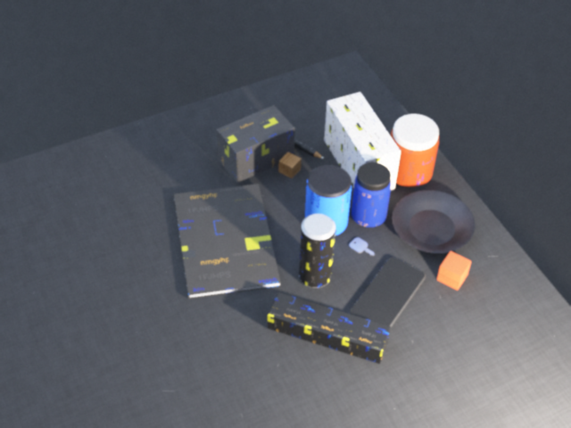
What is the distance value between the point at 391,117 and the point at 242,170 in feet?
1.083

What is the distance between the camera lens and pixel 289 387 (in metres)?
1.469

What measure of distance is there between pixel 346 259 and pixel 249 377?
27.9cm

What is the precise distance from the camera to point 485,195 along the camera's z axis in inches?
103.06

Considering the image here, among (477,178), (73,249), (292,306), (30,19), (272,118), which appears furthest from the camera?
(30,19)

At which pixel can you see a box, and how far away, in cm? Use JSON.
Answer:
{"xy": [359, 136], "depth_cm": 167.9}

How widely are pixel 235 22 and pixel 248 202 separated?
150.4 centimetres

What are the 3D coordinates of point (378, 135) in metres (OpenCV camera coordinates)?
(0.162, -0.137, 1.683)

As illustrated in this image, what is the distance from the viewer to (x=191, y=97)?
2.846 meters

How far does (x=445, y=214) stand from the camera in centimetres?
169.6

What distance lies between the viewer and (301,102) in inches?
74.08

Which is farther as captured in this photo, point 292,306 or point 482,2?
point 482,2

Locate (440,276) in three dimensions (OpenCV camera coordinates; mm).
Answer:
(255, 104, 1597)

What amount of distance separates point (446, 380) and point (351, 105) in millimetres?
529

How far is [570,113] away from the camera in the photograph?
283.5 cm

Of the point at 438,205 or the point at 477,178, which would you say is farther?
the point at 477,178

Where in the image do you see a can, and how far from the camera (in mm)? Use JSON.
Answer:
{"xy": [317, 250], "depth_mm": 1510}

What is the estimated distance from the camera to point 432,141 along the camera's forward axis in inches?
65.58

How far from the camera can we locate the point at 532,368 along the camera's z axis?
1500 mm
